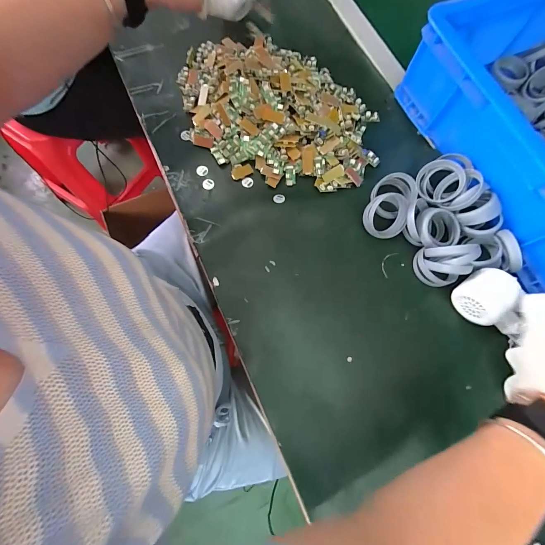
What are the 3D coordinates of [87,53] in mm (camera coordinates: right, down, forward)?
(-225, -266, 346)

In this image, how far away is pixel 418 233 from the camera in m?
0.39

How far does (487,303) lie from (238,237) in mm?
327

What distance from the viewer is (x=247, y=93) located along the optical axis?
1.370 feet

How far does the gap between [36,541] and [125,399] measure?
3.00 inches

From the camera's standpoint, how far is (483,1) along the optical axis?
0.39 metres

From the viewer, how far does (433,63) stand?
1.276ft

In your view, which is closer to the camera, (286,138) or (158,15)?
(286,138)

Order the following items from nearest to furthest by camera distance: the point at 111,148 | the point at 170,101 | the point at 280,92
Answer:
the point at 280,92 → the point at 170,101 → the point at 111,148

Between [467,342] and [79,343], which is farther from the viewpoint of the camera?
[467,342]

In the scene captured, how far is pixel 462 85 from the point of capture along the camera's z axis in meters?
0.36

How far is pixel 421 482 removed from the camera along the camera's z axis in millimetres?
241

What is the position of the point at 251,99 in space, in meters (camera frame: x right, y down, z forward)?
(-0.030, -0.251, 0.415)

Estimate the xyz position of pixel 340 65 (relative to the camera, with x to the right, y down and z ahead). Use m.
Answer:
(0.121, -0.368, 0.506)

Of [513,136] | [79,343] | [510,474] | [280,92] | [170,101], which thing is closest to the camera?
[79,343]

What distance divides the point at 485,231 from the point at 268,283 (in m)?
0.30

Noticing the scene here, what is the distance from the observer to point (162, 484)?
0.18 m

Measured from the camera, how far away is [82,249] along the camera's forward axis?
0.23 meters

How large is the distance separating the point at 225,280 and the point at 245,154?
19.1 centimetres

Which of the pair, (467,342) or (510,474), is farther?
(467,342)

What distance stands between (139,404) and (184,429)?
40 mm

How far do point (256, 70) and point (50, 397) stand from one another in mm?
454

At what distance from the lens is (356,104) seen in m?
0.47
